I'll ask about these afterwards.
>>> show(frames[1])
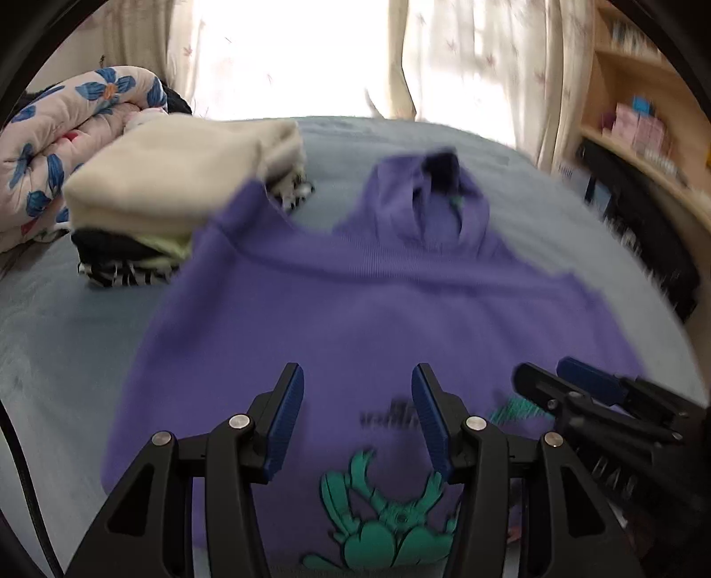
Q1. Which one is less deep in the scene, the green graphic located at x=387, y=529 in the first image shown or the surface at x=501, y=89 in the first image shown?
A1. The green graphic located at x=387, y=529 in the first image shown

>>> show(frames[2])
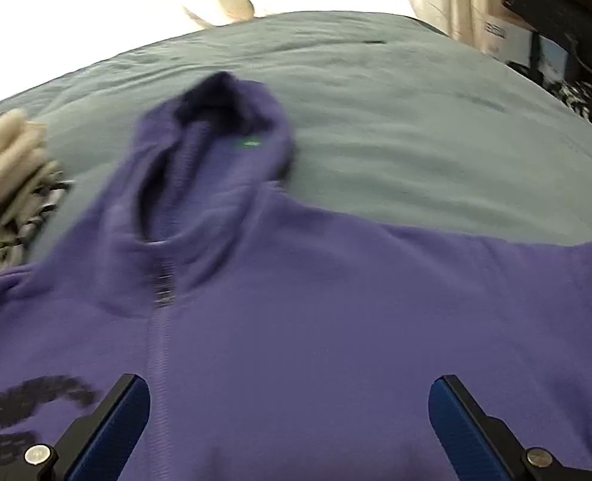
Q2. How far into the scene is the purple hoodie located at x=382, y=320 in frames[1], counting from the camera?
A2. 19.0 cm

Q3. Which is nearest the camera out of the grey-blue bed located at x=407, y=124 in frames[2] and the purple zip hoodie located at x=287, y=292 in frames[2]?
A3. The purple zip hoodie

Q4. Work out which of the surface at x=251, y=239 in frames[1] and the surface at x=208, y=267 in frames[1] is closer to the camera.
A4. The surface at x=208, y=267 in frames[1]

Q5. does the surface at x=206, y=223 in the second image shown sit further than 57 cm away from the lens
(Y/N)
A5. N

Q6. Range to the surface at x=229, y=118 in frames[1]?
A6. 85.0 cm

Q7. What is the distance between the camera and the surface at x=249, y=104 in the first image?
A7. 82.5 cm

